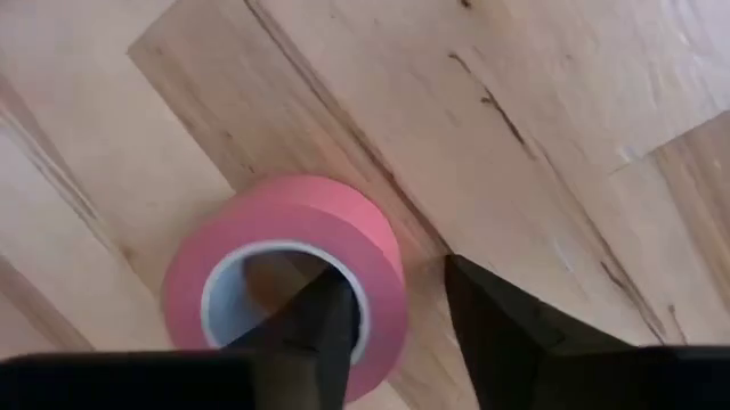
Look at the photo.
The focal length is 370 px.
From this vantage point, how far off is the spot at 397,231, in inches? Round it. 4
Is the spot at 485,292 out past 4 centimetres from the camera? yep
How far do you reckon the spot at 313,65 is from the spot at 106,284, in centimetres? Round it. 10
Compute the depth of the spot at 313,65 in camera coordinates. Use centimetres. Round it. 10
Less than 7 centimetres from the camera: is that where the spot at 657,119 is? nope
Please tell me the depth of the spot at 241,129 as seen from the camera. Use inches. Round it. 4
